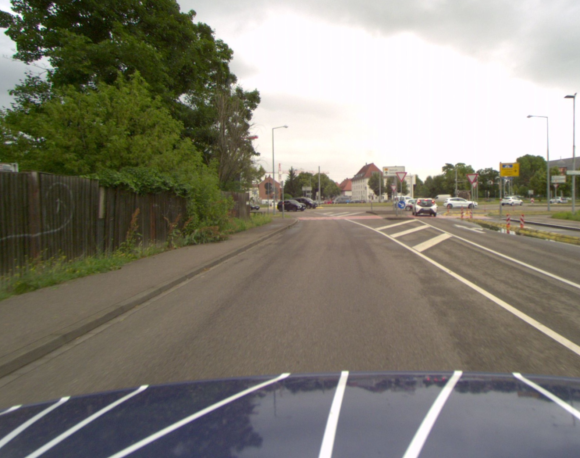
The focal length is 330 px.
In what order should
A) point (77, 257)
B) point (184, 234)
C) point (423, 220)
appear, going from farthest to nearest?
point (423, 220), point (184, 234), point (77, 257)

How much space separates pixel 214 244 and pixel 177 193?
88.1 inches

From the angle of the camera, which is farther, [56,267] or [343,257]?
[343,257]

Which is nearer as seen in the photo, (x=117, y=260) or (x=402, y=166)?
(x=117, y=260)

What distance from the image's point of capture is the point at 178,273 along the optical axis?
26.5ft

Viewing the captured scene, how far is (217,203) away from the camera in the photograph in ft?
46.0

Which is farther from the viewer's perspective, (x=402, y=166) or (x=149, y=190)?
(x=402, y=166)

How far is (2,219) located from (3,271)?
87 centimetres

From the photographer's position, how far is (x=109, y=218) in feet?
29.8

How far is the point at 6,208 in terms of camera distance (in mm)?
6537

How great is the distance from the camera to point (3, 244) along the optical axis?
6481mm

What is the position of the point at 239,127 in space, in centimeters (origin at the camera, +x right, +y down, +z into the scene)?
(-279, -607, 2038)

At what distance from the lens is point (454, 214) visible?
90.1 ft

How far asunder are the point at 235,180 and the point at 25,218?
16220 millimetres

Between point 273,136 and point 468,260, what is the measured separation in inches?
1238

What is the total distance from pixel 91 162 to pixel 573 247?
17.0 m

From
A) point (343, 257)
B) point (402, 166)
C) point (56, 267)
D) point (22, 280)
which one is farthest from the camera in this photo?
point (402, 166)

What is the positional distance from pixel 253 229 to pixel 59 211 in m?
12.1

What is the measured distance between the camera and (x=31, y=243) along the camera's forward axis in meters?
7.05

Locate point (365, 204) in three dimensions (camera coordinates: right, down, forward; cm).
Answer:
(1273, -402, 5379)

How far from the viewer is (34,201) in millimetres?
7112

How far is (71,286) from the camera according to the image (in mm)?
7267

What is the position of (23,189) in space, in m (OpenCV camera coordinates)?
(-4.61, -0.74, 6.82)
